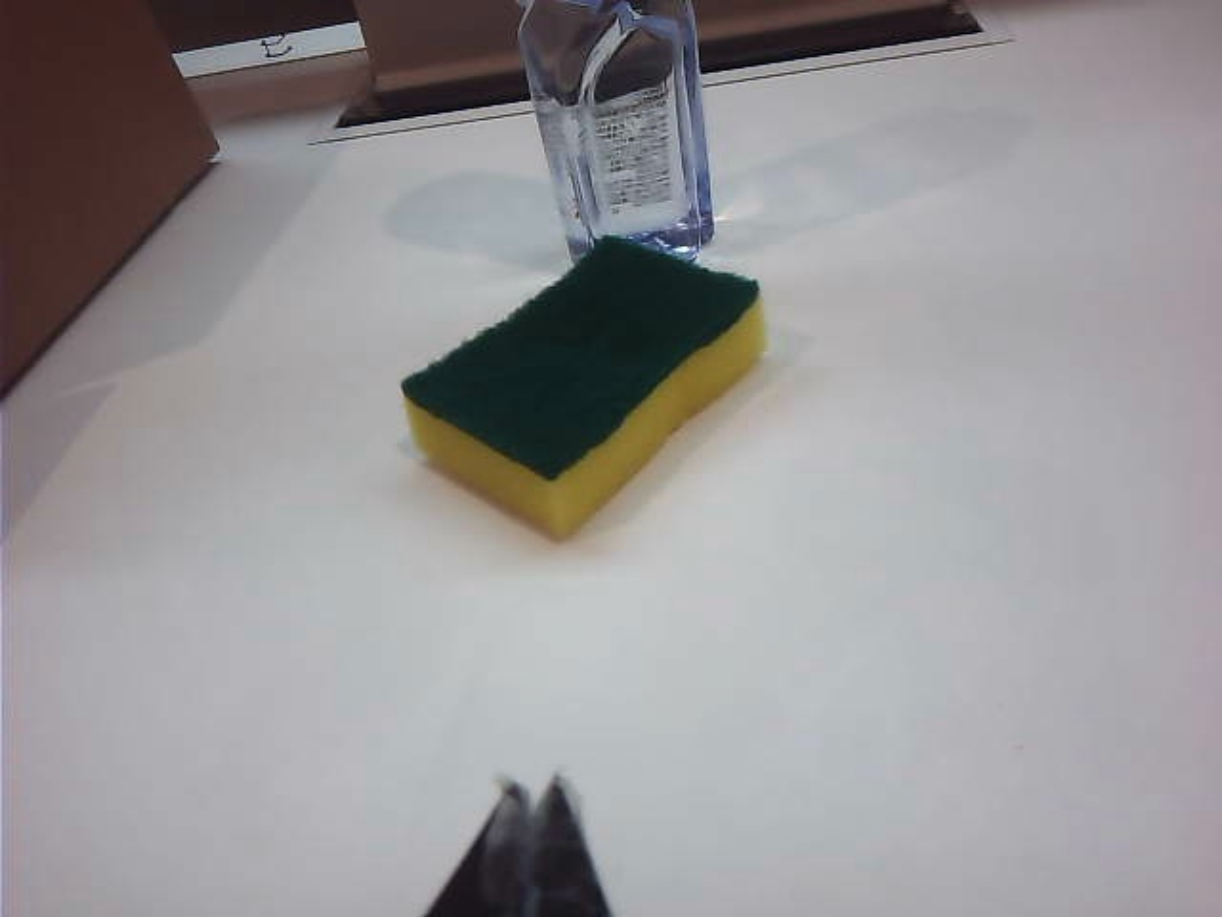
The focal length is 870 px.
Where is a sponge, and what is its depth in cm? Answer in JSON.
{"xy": [545, 411], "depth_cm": 25.8}
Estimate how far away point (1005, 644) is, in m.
0.209
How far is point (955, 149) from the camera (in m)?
0.383
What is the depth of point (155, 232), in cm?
45.8
